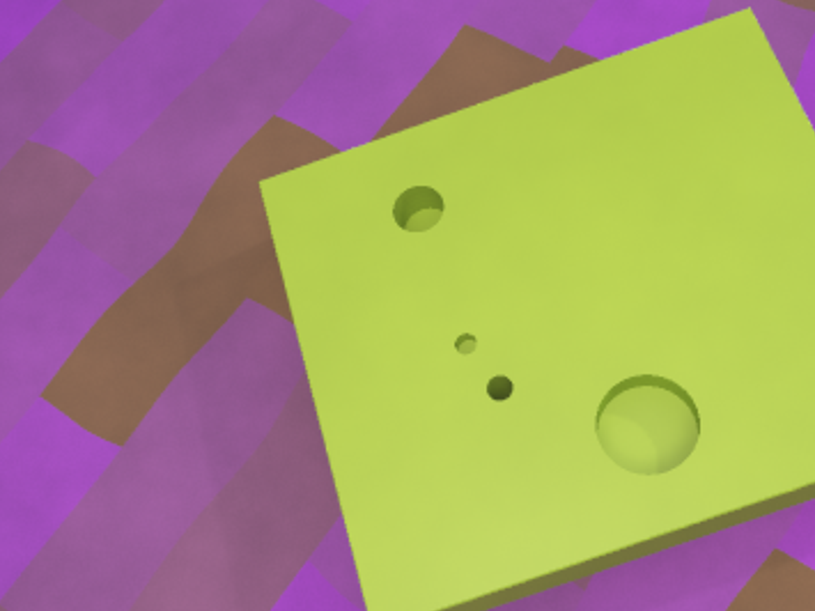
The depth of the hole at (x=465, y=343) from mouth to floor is 6 mm.
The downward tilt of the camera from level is 64 degrees.
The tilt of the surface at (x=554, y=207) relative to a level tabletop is 0 degrees.
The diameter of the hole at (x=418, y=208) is 17 mm.
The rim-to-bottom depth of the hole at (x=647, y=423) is 12 mm.
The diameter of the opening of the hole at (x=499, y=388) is 8 mm.
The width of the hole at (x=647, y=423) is 30 mm.
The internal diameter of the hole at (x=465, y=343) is 7 mm.
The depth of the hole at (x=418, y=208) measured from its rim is 16 mm.
